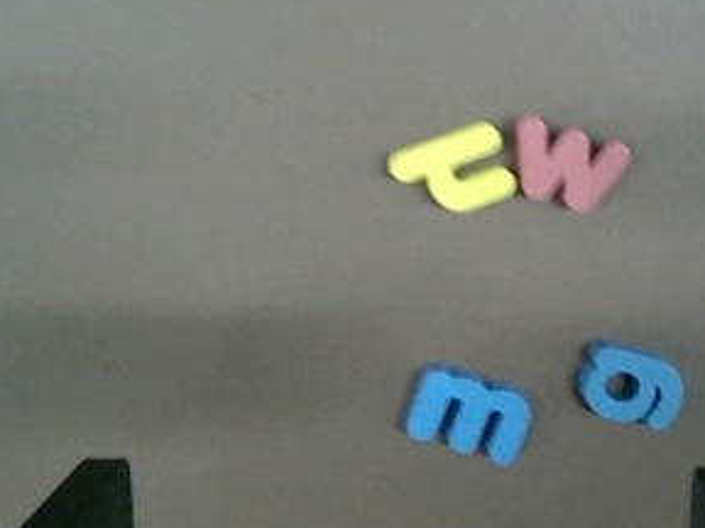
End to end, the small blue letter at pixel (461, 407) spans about 3.8 cm.
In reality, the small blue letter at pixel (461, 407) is 2.5 cm wide.
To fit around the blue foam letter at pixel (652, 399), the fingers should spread 2.4 cm.
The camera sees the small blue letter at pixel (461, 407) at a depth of 30.1 cm.
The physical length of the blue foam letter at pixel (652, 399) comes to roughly 3.6 cm.
